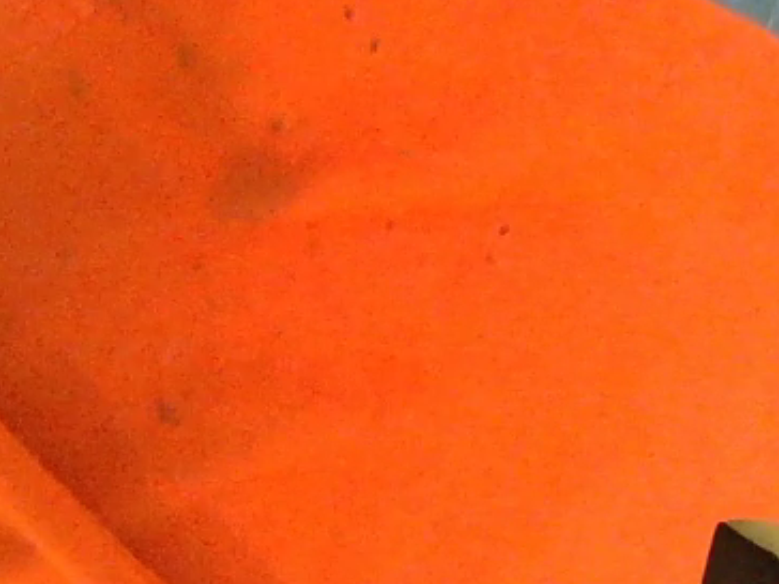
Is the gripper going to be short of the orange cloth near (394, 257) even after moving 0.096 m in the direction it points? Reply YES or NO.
NO
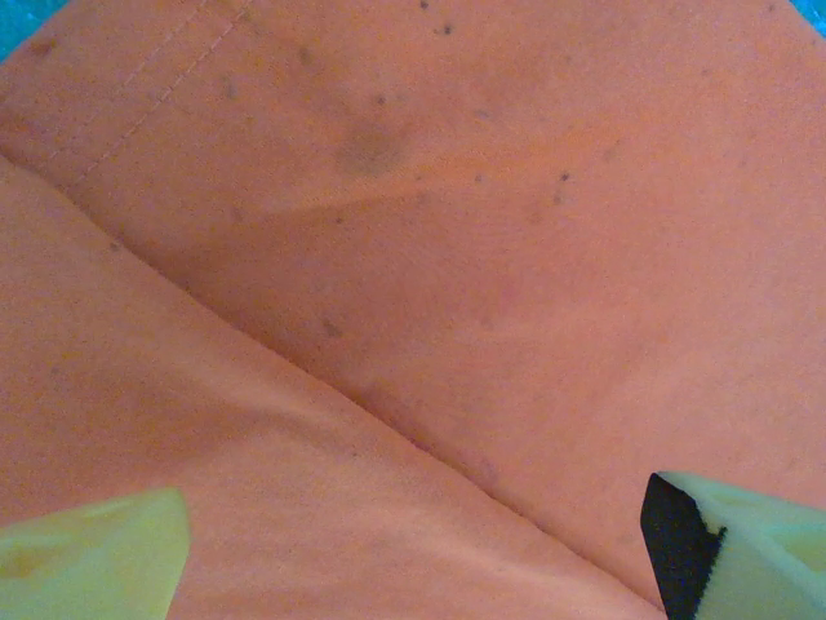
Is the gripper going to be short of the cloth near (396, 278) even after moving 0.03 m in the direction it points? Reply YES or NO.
YES
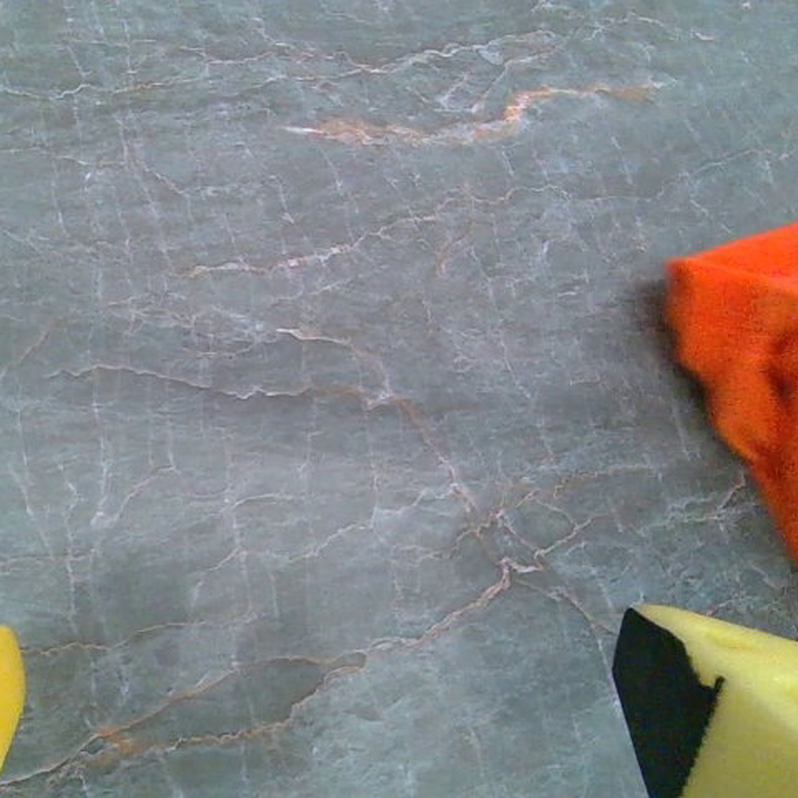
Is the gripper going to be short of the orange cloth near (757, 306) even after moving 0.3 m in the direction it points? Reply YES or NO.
NO
